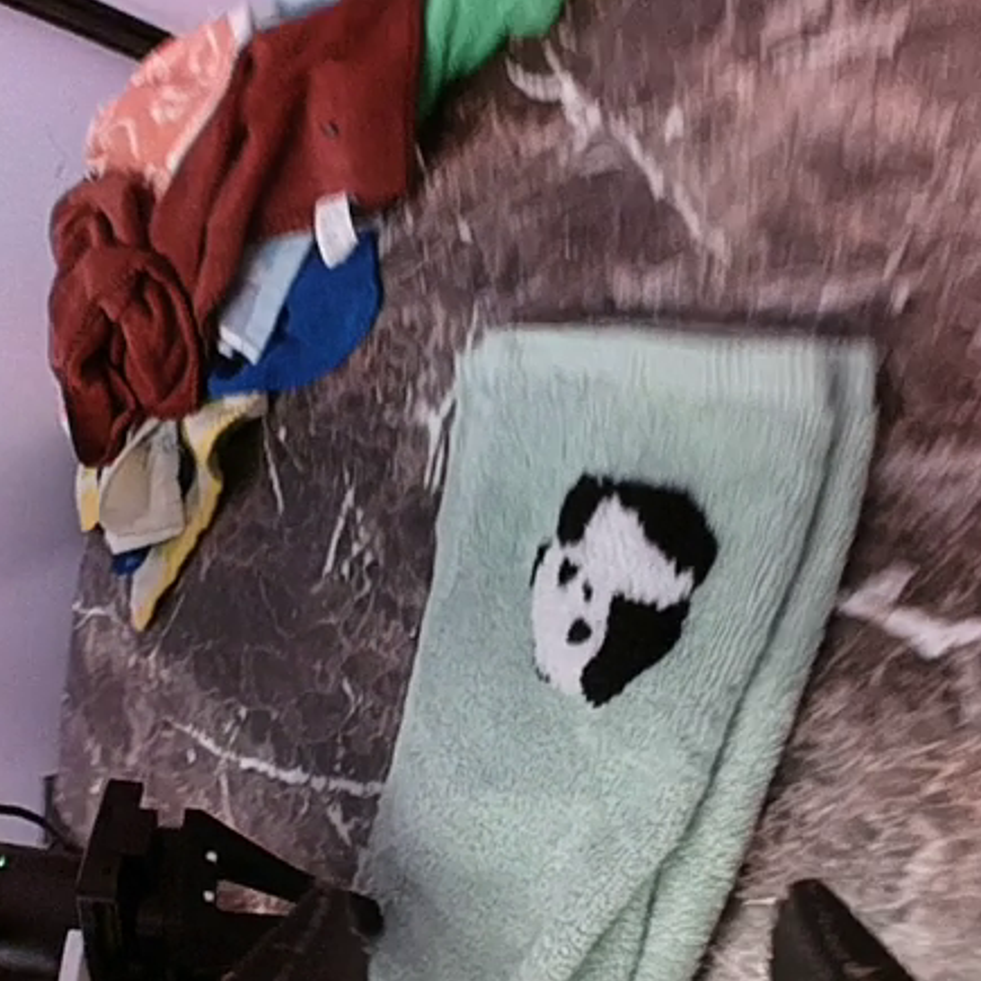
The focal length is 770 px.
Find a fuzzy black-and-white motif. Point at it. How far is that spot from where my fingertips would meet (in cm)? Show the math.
Where the fingertips would meet: pixel (568, 923), depth ≈ 9.4 cm
Fuzzy black-and-white motif: pixel (623, 564), depth ≈ 18.9 cm
Forward = object depth - fingertip depth = 18.9 - 9.4 = 9.5 cm
Right of the fingertips ≈ 1.4 cm
Down from the fingertips ≈ -4.4 cm
Distance = √(forward² + right² + down²) = √(9.5² + 1.4² + (-4.4)²) = 10.6 cm
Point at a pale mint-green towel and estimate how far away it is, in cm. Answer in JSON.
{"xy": [655, 490], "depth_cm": 18.9}
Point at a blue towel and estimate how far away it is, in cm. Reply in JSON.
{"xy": [332, 303], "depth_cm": 33.9}
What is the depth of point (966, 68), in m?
0.169
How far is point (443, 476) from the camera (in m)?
0.279
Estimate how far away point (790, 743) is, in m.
0.179
